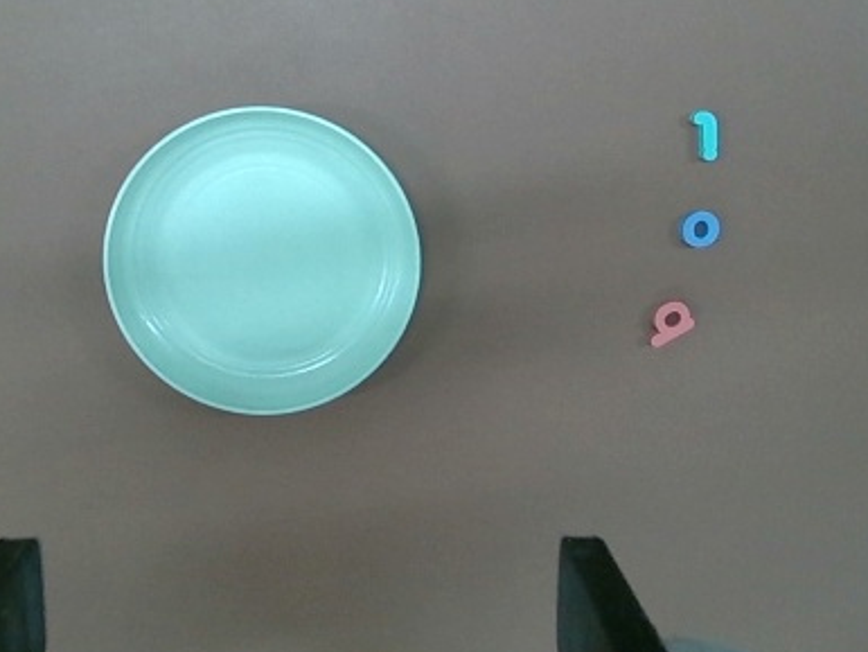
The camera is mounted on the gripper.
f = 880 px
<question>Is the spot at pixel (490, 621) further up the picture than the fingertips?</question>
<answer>No.</answer>
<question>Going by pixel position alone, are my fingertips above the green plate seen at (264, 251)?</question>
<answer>No.</answer>
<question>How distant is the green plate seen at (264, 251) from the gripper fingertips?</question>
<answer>I estimate 41.0 centimeters.</answer>
